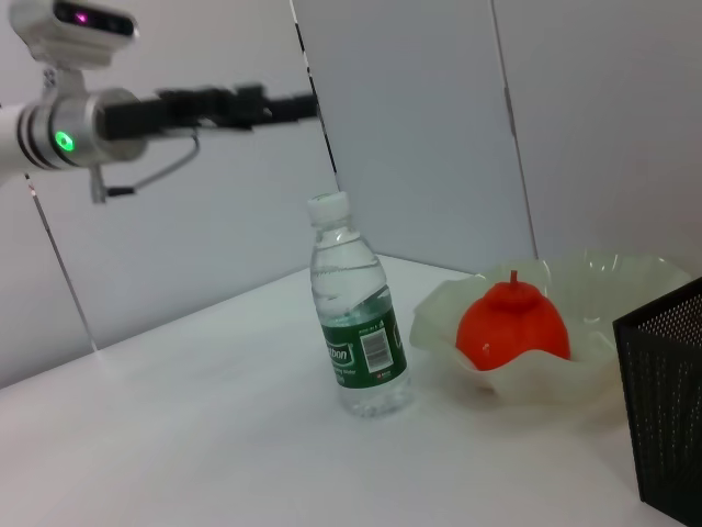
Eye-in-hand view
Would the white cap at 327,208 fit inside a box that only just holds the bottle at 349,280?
yes

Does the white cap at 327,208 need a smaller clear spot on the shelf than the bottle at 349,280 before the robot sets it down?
yes

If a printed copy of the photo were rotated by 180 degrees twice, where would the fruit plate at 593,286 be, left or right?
right

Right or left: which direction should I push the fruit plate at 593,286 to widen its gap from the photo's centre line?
right

